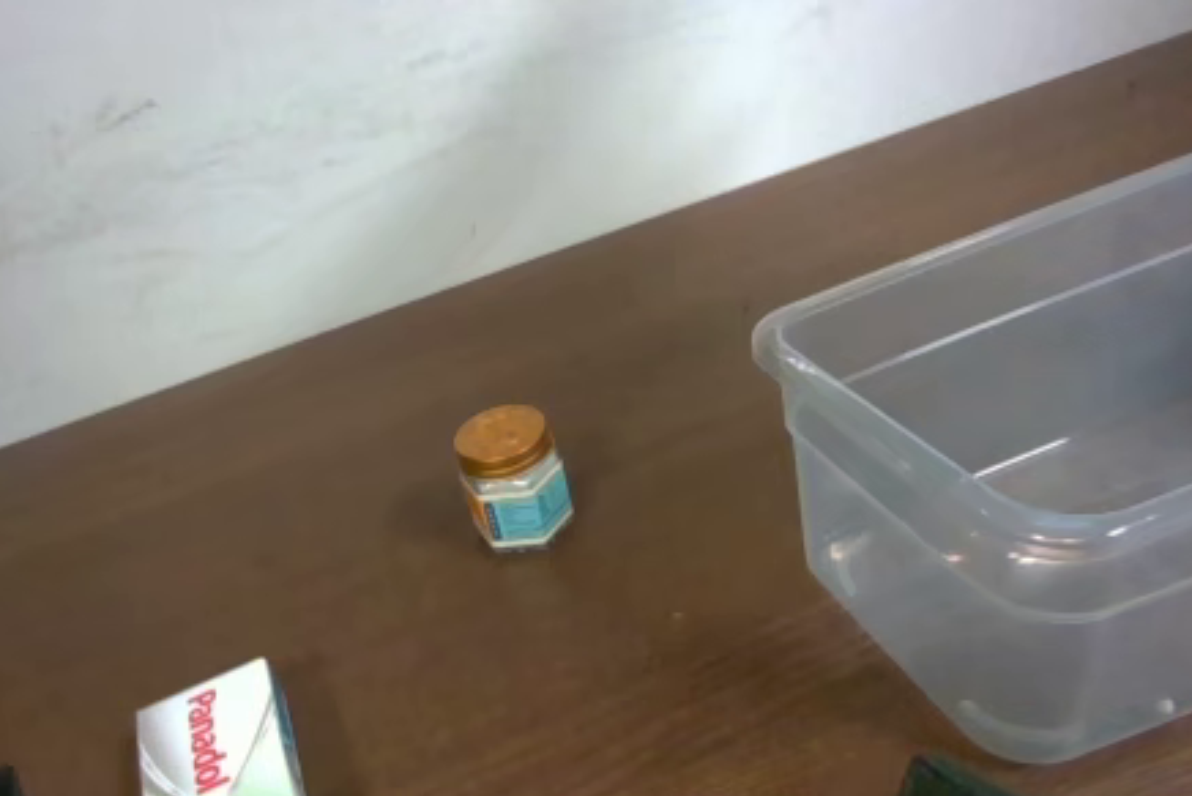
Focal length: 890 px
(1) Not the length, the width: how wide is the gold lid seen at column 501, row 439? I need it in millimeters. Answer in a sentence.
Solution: The width across the gold lid seen at column 501, row 439 works out to 37 millimeters.
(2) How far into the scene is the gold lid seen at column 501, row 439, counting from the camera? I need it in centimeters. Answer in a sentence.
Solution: In camera coordinates, the gold lid seen at column 501, row 439 has a depth of 36.8 centimeters.
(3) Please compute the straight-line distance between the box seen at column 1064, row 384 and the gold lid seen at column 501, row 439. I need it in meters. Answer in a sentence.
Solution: The distance from the box seen at column 1064, row 384 to the gold lid seen at column 501, row 439 is 0.213 meters.
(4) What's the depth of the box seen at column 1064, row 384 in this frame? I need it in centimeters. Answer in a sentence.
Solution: Along the camera's viewing axis, the box seen at column 1064, row 384 is 32.8 centimeters out.
